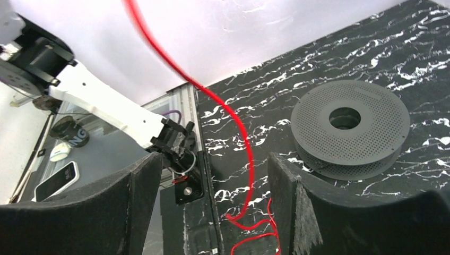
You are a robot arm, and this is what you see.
**Question:** Tell me the sideways offset of the grey perforated spool relative to the end effector.
**Answer:** 25.7 centimeters to the right.

**Question:** How far does the hand need to go straight ahead to be even with the grey perforated spool?
**Answer:** Approximately 22.3 centimeters.

